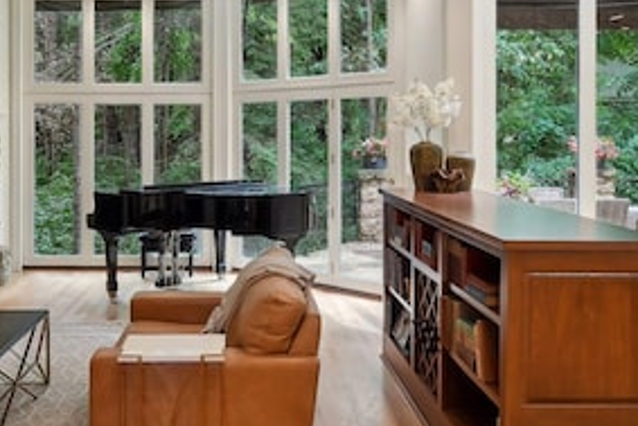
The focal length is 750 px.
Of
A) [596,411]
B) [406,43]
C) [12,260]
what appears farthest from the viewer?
[12,260]

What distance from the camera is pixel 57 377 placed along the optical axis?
447cm

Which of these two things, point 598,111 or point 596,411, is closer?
point 596,411

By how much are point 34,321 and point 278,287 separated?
153cm

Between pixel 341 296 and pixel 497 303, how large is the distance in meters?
3.80

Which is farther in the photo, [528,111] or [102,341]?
[528,111]

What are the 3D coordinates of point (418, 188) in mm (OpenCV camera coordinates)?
(602, -166, 4757)

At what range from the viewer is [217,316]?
147 inches

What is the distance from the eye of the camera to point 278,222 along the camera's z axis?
5.79 m

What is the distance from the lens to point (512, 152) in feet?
22.8

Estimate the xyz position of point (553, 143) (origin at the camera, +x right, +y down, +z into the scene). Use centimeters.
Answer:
(210, -65, 699)

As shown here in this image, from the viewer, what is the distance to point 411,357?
4.36m

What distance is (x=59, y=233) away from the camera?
7748 mm

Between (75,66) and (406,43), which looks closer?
(406,43)

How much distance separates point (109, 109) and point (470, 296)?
541 cm

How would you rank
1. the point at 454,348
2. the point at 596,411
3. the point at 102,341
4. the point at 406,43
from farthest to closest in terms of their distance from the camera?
1. the point at 406,43
2. the point at 102,341
3. the point at 454,348
4. the point at 596,411

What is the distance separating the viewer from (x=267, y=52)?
24.3 ft

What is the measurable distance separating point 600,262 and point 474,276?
663 millimetres

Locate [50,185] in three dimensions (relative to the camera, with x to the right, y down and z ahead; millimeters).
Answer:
(-2827, -286, 7680)

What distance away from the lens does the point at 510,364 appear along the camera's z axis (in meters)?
2.85

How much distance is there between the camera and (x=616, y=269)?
2.83 meters

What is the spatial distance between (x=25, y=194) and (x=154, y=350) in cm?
516

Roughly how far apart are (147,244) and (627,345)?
4822mm
